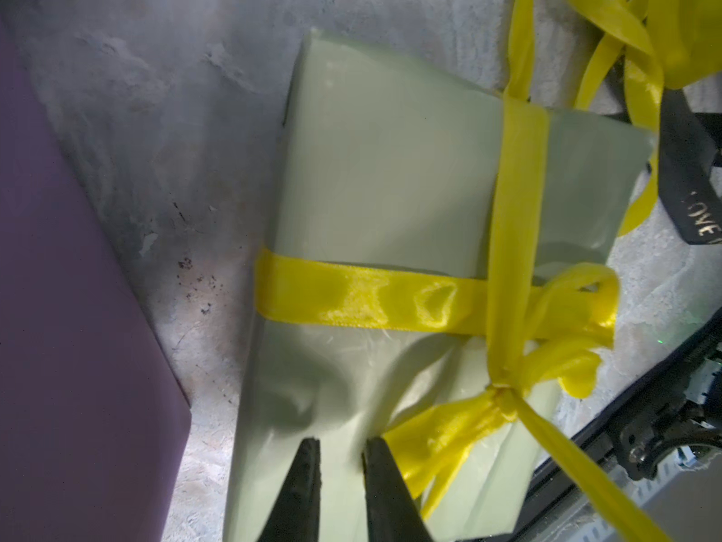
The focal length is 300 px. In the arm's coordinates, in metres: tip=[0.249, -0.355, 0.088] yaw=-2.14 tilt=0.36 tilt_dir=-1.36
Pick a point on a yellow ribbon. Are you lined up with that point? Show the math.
Yellow ribbon: at (359, 301)
Where the gripper would land: (335, 428)
Offset right in the image ~ 0.010 m
Offset up in the image ~ 0.040 m
Image right, in the arm's axes = (cos(yaw), sin(yaw)) = (cos(-2.14), sin(-2.14)) = (-0.539, -0.842)
Image up, in the arm's axes = (-sin(yaw), cos(yaw)) = (0.842, -0.539)
Move = offset right * image right + offset up * image up = 0.010 * (-0.539, -0.842) + 0.040 * (0.842, -0.539) = (0.028, -0.030) m
New position = tip + move = (0.249, -0.355) + (0.028, -0.030) = (0.277, -0.385) m
Distance to move = sqrt(0.028**2 + (-0.030)**2) = 0.041 m
Lined up (within 0.02 m)? 0.041 >= 0.02, so no
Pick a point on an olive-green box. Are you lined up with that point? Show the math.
Olive-green box: at (383, 163)
Where the gripper would land: (335, 428)
Offset right in the image ~ 0.017 m
Offset up in the image ~ 0.081 m
Image right, in the arm's axes = (cos(yaw), sin(yaw)) = (cos(-2.14), sin(-2.14)) = (-0.539, -0.842)
Image up, in the arm's axes = (-sin(yaw), cos(yaw)) = (0.842, -0.539)
Move = offset right * image right + offset up * image up = 0.017 * (-0.539, -0.842) + 0.081 * (0.842, -0.539) = (0.059, -0.058) m
New position = tip + move = (0.249, -0.355) + (0.059, -0.058) = (0.308, -0.413) m
Distance to move = sqrt(0.059**2 + (-0.058)**2) = 0.083 m
Lined up (within 0.02 m)? 0.083 >= 0.02, so no
